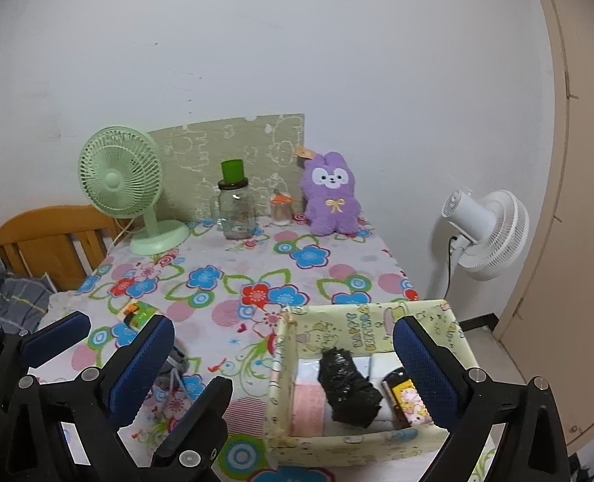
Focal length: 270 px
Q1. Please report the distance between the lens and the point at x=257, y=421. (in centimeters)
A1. 24.9

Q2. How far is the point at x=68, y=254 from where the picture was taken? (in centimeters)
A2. 72.3

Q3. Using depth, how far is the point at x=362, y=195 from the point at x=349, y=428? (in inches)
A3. 25.2

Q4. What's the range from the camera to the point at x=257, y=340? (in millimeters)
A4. 362

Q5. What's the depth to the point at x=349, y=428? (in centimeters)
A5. 23.0

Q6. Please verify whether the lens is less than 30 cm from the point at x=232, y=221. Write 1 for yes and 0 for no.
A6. 0

